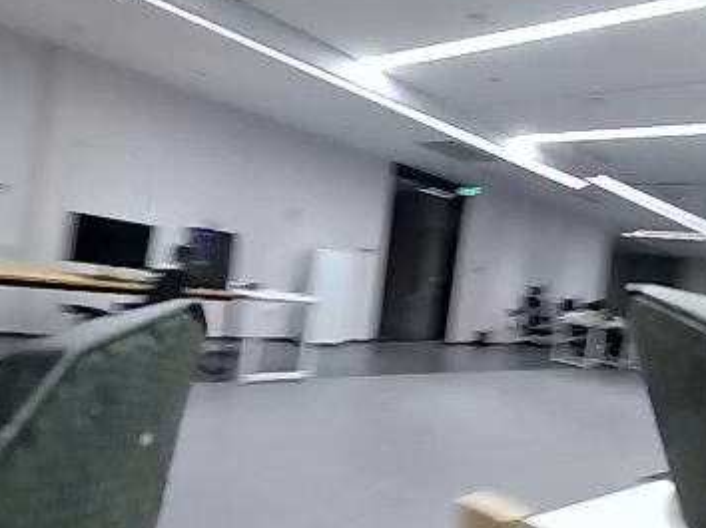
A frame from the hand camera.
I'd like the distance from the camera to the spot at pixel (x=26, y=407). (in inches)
2.3 in.
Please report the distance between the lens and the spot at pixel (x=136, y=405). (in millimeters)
77 mm.
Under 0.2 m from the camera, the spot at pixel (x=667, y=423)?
Yep.
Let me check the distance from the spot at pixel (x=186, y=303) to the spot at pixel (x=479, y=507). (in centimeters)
23.4 cm.
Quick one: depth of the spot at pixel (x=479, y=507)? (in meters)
0.282 m.
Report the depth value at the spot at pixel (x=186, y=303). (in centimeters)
9.5 cm.
